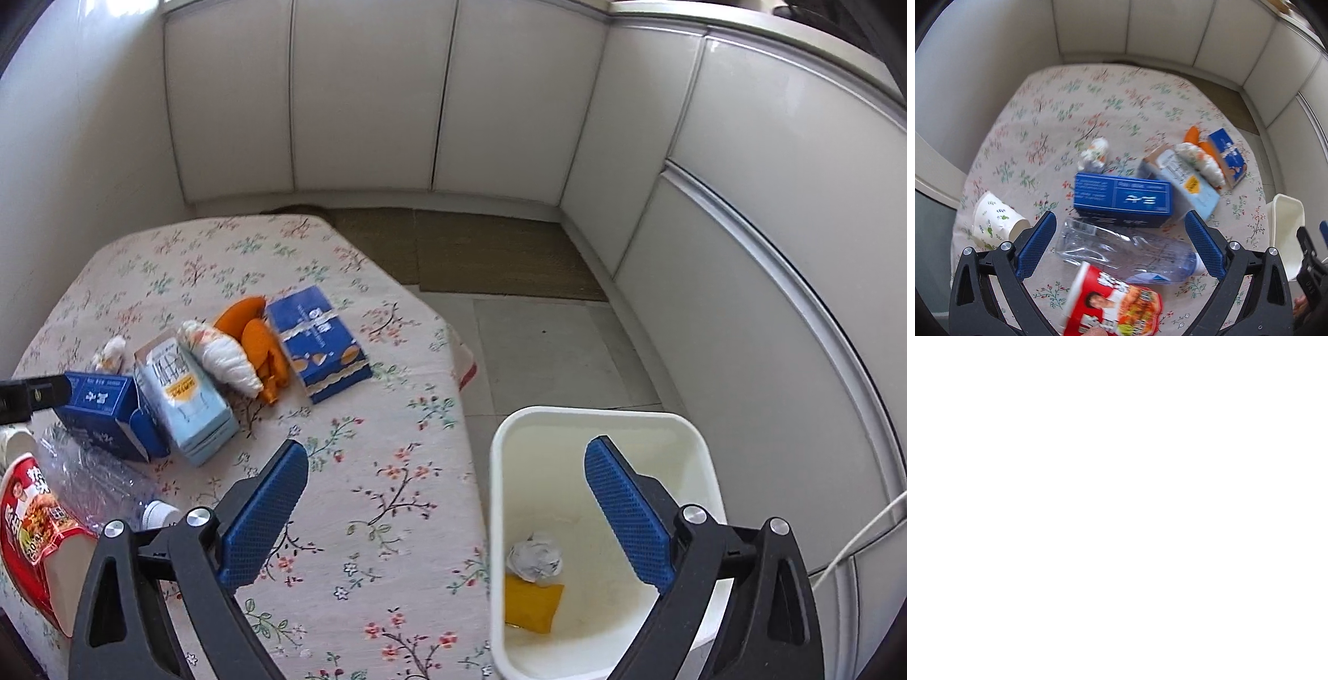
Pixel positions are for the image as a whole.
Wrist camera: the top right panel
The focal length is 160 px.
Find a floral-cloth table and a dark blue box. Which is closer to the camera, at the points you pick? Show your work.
Floral-cloth table: at (1070, 108), depth: about 27.2 cm
Dark blue box: at (1121, 196), depth: about 16.5 cm
Compare the depths: 16.5 < 27.2
Closer to the camera: dark blue box
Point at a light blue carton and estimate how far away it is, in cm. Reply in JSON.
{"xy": [1189, 186], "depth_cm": 19.6}
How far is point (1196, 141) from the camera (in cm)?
24.2
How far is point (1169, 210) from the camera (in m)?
0.161
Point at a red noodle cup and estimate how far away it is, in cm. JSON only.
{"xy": [1114, 300], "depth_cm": 10.0}
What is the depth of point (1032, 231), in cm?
7.8
